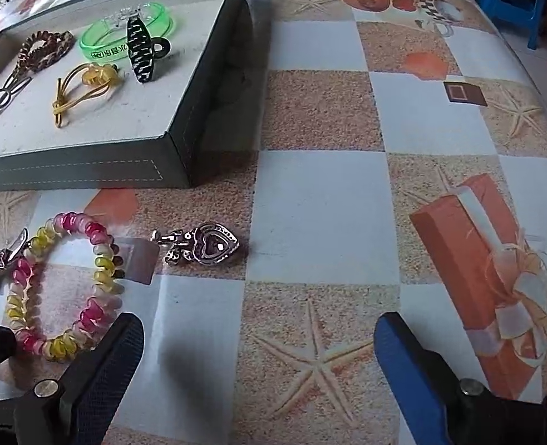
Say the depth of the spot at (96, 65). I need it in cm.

Approximately 19.8 cm

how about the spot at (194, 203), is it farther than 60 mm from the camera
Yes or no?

Yes

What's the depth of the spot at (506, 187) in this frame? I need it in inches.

Approximately 5.5 in

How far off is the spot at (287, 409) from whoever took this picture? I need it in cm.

Approximately 10.9 cm

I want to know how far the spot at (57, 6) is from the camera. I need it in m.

Approximately 0.245 m

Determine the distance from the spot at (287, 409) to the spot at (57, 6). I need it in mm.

Approximately 390 mm

